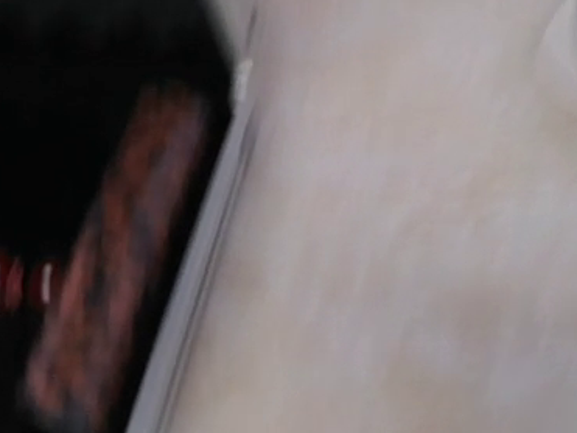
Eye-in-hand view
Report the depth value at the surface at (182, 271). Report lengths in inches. approx. 11.9 in
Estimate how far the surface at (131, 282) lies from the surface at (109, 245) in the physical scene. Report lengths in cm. approx. 1.7 cm
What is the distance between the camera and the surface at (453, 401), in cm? approx. 29.8 cm
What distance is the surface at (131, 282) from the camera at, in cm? approx. 29.3 cm
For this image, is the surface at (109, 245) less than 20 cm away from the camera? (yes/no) no
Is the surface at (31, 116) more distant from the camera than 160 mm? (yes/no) yes
